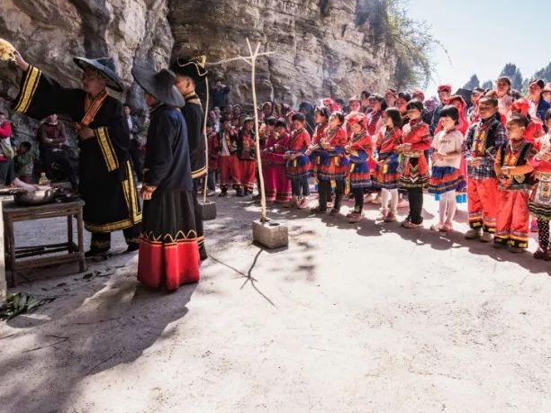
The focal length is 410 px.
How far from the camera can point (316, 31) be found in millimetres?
18863

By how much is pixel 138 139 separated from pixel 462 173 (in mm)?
9645

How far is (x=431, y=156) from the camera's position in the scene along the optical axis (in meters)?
6.25

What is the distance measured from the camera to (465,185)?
267 inches

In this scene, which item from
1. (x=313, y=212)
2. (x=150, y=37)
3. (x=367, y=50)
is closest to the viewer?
(x=313, y=212)

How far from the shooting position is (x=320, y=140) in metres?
7.61

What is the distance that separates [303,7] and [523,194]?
1657cm

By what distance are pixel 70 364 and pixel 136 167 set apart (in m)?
8.47

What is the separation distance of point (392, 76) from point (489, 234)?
20.5 m

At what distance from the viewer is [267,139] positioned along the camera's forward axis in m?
9.34

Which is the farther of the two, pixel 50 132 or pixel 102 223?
pixel 50 132

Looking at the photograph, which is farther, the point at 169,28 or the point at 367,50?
the point at 367,50

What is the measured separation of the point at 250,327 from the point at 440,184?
12.9ft

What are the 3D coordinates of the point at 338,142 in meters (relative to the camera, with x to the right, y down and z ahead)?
(1.21, -1.21, 7.40)

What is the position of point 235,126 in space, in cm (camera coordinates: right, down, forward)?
(-98, -218, 1105)

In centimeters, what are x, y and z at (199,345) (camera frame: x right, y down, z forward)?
(-51, 98, 314)

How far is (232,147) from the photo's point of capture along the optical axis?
10.7 meters

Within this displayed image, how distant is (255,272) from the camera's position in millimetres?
4582

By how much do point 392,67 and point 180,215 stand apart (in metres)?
22.6

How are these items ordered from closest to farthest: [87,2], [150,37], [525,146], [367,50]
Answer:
[525,146]
[87,2]
[150,37]
[367,50]

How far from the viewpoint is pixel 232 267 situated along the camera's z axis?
15.6ft

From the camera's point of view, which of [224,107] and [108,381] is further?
[224,107]

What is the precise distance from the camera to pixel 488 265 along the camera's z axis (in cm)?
436
